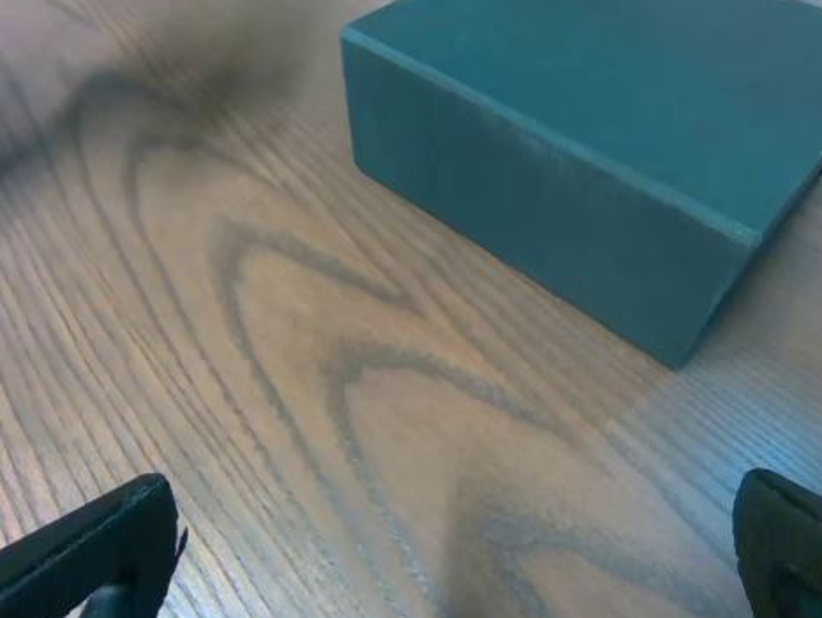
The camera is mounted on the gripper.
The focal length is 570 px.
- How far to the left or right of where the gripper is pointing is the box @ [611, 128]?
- Around 6.2 centimetres right.
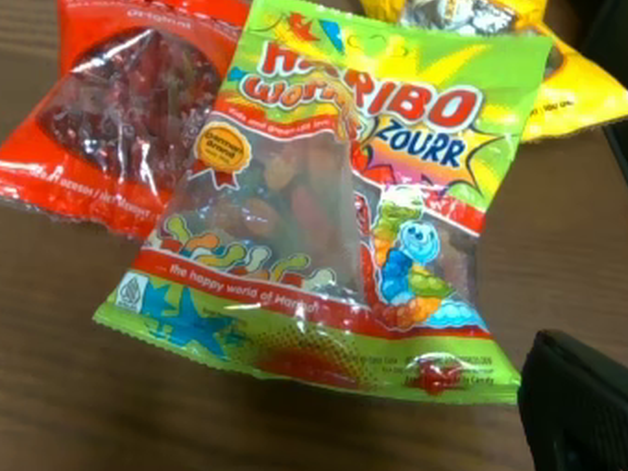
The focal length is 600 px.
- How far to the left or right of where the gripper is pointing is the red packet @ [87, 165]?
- Around 5.9 centimetres left.
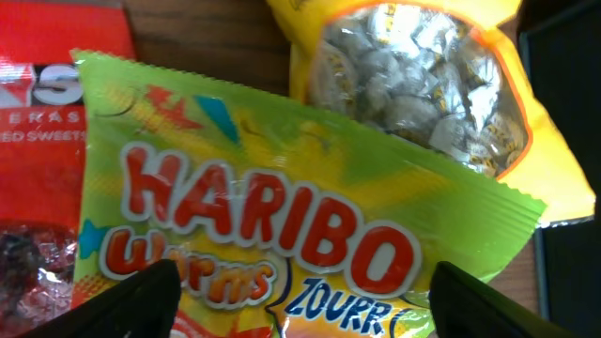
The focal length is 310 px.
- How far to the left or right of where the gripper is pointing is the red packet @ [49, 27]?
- Around 8.9 centimetres left.
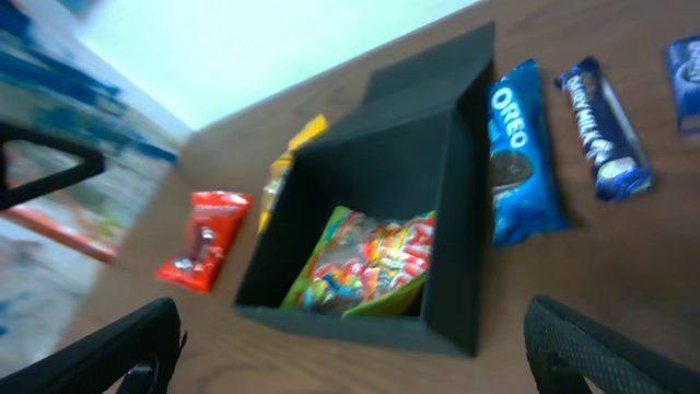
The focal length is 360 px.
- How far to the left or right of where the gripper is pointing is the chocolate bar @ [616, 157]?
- Around 18.7 centimetres right.
